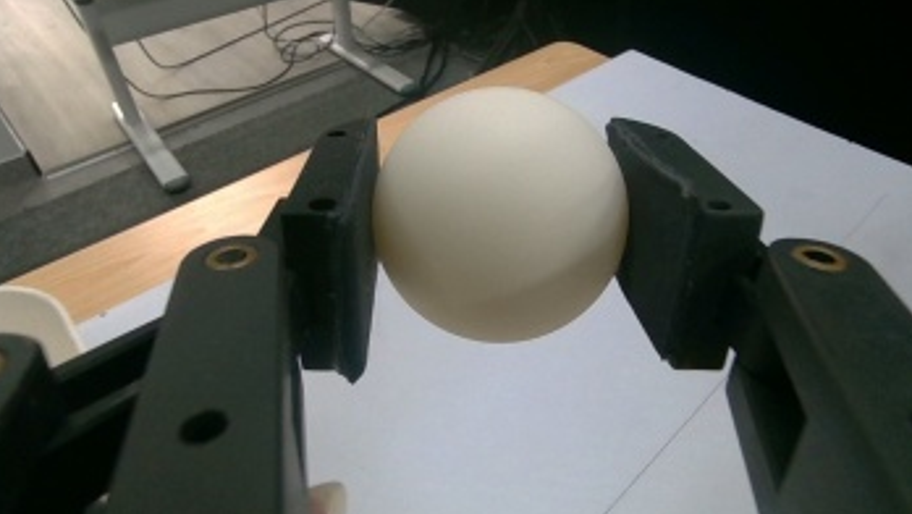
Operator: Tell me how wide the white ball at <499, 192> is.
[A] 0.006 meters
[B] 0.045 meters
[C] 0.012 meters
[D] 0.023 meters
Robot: [B] 0.045 meters
